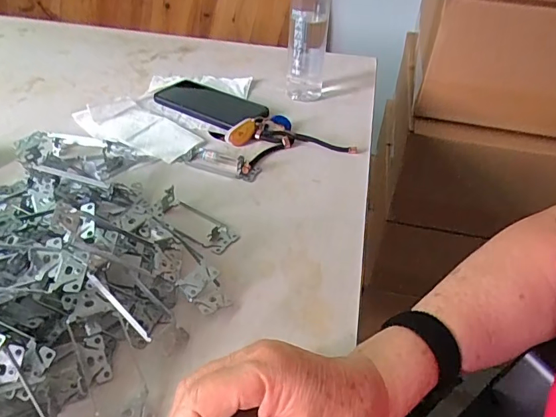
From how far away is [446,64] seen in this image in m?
0.737

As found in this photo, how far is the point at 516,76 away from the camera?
0.738 m

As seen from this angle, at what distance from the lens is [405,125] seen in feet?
3.720

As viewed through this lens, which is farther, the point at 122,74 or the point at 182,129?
the point at 122,74

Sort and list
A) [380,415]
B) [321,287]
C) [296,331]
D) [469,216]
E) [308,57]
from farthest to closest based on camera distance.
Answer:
[469,216]
[308,57]
[321,287]
[296,331]
[380,415]

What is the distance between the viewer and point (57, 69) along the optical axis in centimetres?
73.1

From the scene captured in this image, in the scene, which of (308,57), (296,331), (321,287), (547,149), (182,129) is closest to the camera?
(296,331)

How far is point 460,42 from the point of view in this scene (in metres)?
0.692

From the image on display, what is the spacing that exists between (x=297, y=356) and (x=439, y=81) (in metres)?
0.642

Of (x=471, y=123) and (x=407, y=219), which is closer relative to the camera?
(x=471, y=123)

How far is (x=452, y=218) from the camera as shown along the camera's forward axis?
0.892 meters

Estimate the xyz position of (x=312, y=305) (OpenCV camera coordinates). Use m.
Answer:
(0.030, 0.084, 0.396)

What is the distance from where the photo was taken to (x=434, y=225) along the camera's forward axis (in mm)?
907

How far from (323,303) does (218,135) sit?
302 millimetres

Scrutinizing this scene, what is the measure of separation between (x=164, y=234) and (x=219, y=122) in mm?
246

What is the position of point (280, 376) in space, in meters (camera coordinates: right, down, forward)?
(0.001, 0.094, 0.256)

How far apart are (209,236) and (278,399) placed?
0.213m

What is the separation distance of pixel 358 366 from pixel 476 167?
0.632 meters

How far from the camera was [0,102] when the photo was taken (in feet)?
2.094

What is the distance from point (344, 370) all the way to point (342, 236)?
0.655 ft

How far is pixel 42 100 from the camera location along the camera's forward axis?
651mm

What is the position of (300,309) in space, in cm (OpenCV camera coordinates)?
(2.0, 8.7, 39.2)

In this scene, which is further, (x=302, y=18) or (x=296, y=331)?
(x=302, y=18)
